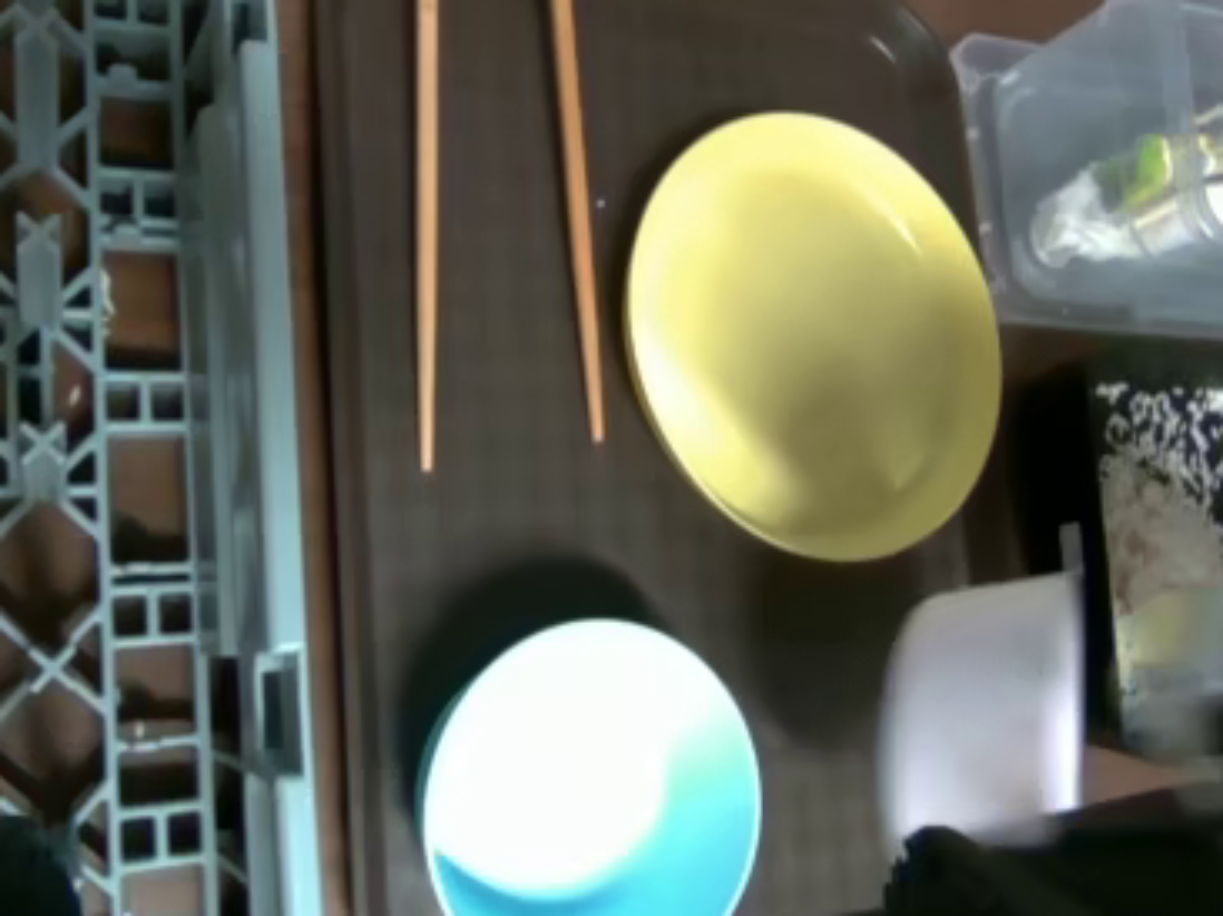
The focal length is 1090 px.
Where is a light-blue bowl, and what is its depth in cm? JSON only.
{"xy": [589, 797], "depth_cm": 39.0}
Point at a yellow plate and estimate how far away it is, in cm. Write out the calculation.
Location: (806, 309)
Opposite edges: (811, 118), (811, 556)
Apparent span = 556 - 118 = 438 px
Real span ≈ 18.2 cm
Depth = focal length * real span / apparent span = 1090 * 18.2 / 438 = 45.3 cm
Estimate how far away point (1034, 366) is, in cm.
50.5
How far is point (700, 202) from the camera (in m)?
0.437
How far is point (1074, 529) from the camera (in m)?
0.472
